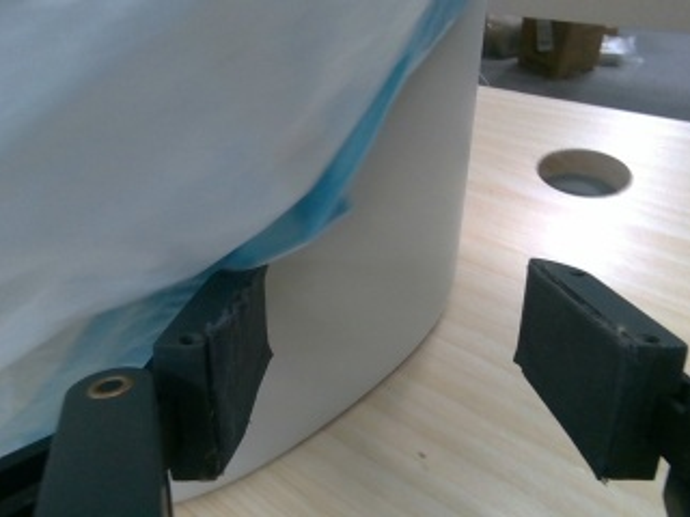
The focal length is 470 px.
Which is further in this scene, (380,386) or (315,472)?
(380,386)

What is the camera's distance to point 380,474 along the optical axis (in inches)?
6.23

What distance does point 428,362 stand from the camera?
0.626 ft

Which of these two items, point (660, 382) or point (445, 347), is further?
point (445, 347)

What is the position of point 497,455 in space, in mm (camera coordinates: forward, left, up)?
(158, -52, -67)

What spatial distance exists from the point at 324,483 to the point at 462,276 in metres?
0.112

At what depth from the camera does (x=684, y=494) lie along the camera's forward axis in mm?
63

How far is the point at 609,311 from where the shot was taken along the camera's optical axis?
2.94 inches

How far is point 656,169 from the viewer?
0.272m

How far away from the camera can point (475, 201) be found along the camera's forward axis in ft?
0.869

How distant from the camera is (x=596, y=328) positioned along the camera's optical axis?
7.3cm

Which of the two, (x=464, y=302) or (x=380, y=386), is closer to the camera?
(x=380, y=386)

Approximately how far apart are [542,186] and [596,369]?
0.219 m

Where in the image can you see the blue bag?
(326,216)

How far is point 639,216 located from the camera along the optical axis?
0.801 ft

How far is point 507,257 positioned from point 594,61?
1.866m

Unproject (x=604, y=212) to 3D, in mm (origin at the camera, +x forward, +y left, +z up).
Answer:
(250, -140, 25)
